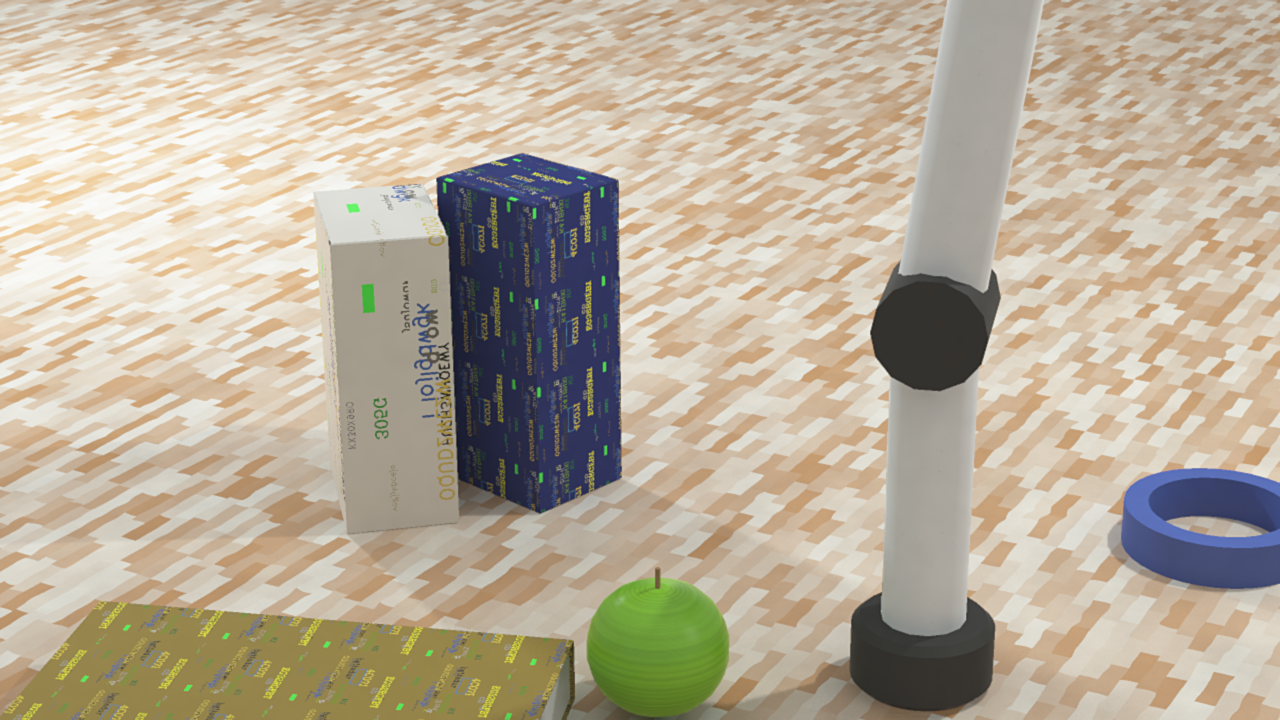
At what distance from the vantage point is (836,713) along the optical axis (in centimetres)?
107.8

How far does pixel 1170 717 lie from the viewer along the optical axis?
107.2cm

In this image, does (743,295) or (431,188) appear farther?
(431,188)

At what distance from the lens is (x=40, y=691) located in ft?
3.406

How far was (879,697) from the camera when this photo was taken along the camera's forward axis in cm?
108.2

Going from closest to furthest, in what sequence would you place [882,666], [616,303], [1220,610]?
[882,666]
[1220,610]
[616,303]

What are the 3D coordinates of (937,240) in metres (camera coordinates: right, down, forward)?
(0.132, -0.053, 1.004)

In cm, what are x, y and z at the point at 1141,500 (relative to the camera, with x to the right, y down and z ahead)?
(27.5, 7.7, 124.1)

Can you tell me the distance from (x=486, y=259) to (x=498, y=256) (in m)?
0.011

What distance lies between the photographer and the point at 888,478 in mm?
1063

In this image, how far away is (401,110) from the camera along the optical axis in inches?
82.59

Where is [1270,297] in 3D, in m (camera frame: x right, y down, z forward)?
(0.449, -0.045, 1.612)

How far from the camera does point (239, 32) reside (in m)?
2.394

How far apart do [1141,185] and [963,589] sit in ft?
2.840

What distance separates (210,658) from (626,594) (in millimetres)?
198

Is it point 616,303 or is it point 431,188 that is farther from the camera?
point 431,188

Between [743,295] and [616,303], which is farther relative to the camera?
[743,295]

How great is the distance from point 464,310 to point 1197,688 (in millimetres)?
454

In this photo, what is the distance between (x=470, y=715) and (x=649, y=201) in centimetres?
87.0

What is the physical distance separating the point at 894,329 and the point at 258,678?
1.096ft

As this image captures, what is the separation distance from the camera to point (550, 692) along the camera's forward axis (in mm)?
1034

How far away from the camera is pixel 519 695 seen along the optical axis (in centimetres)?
103.2

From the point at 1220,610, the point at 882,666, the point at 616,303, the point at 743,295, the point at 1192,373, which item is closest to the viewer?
the point at 882,666
